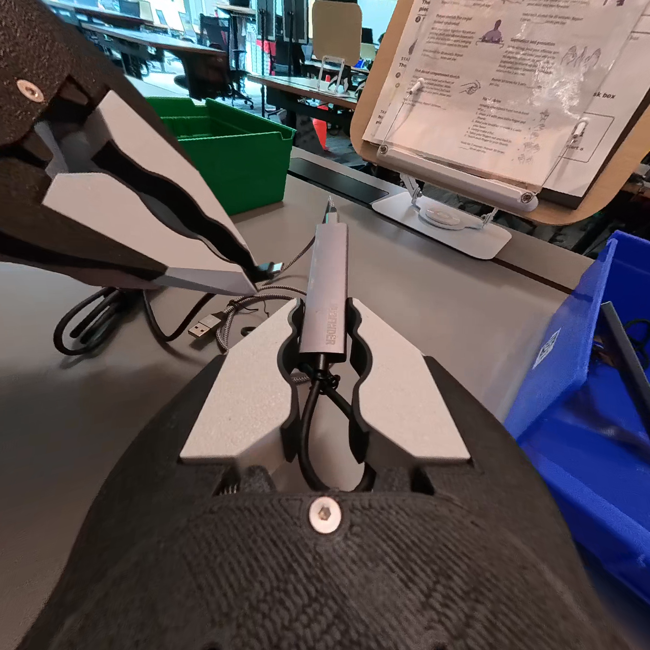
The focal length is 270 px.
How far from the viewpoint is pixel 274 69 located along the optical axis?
137.20 inches

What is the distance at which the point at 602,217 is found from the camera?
1.39 meters

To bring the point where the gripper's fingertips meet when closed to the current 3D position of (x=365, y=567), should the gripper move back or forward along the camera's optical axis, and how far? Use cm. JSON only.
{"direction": "back", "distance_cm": 10.9}

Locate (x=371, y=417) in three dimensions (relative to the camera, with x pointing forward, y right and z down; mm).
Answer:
(72, 12, 25)

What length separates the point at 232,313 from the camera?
0.26 meters

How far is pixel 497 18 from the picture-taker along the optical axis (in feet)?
1.04

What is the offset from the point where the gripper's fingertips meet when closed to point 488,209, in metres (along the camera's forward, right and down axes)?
(2.259, 1.445, -1.005)

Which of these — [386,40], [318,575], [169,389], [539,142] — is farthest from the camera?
[386,40]

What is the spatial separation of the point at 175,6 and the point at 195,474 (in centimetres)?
704.5

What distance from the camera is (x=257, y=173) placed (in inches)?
15.29

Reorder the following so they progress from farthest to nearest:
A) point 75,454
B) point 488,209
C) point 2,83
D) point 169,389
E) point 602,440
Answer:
1. point 488,209
2. point 602,440
3. point 169,389
4. point 75,454
5. point 2,83

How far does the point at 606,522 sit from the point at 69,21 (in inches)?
197.07

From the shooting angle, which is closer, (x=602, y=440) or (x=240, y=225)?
(x=602, y=440)

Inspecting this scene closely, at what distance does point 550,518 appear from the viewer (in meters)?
0.05

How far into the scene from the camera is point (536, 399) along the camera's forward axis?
0.16m

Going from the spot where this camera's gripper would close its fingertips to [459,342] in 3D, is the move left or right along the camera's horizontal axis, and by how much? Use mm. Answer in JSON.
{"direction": "right", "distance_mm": 138}

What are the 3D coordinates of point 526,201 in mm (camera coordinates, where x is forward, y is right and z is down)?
(319, 236, -145)

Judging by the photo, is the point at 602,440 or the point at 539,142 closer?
the point at 602,440

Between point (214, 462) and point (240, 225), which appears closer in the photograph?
point (214, 462)

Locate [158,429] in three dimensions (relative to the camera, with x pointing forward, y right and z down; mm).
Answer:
(69, -42, 26)

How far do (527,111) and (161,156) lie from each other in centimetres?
40.5

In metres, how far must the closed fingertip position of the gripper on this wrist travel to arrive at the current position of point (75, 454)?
0.17

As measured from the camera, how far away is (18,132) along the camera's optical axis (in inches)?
3.19

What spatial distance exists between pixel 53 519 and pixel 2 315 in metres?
0.18

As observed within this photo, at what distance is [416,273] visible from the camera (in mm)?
364

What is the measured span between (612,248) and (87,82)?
0.38m

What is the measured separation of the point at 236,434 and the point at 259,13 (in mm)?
3420
